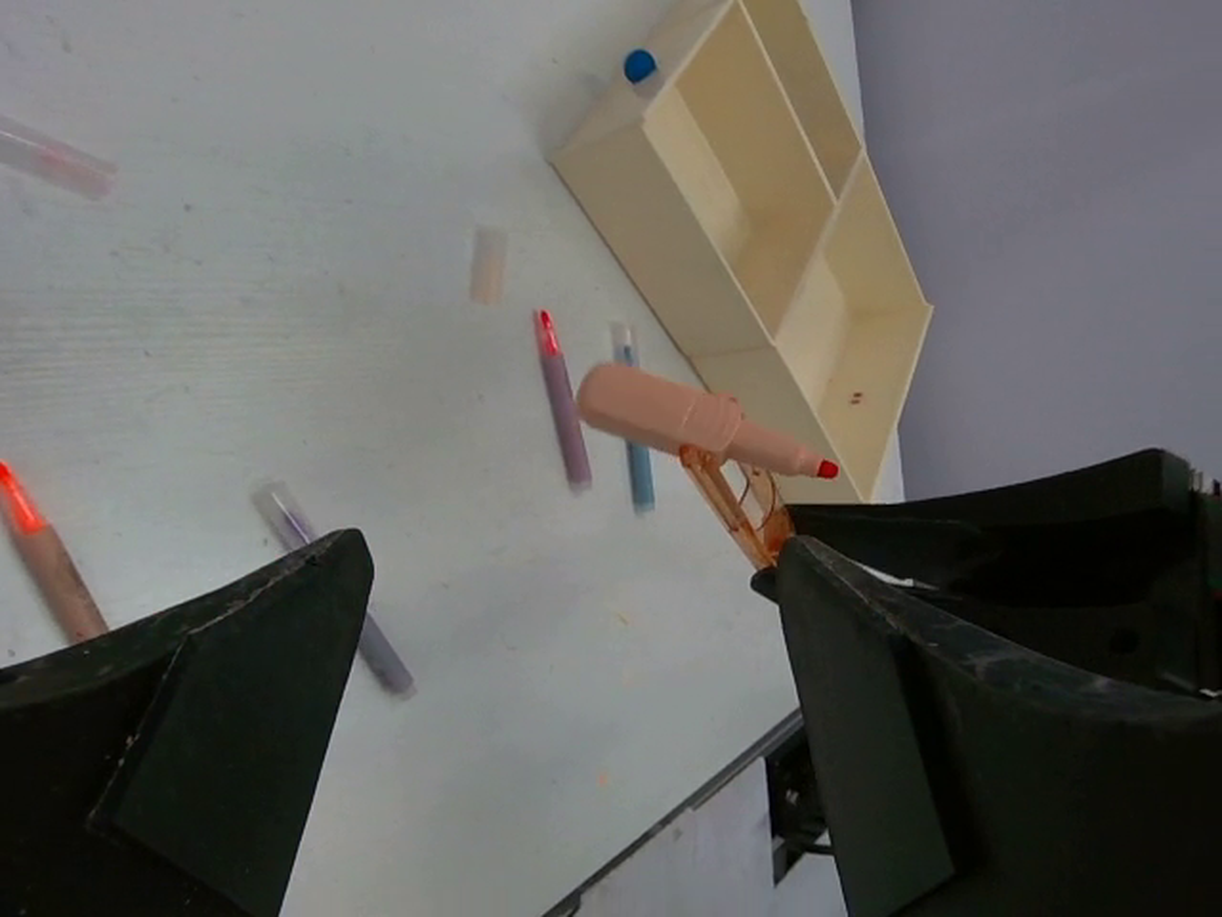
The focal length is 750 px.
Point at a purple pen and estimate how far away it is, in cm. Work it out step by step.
Location: (558, 383)
Edge pixels: (539, 312), (583, 488)
Size in pixels = sqrt((583 - 539)^2 + (488 - 312)^2) = 181 px
Real size ≈ 10.5 cm
Distance = focal length * real size / size in pixels = 750 * 10.5 / 181 = 43.5 cm
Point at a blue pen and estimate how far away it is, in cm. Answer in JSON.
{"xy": [621, 333], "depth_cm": 48.1}
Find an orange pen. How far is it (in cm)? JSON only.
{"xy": [44, 554], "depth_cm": 25.4}
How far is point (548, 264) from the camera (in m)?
0.43
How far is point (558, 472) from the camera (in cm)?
43.8
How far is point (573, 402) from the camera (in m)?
0.44
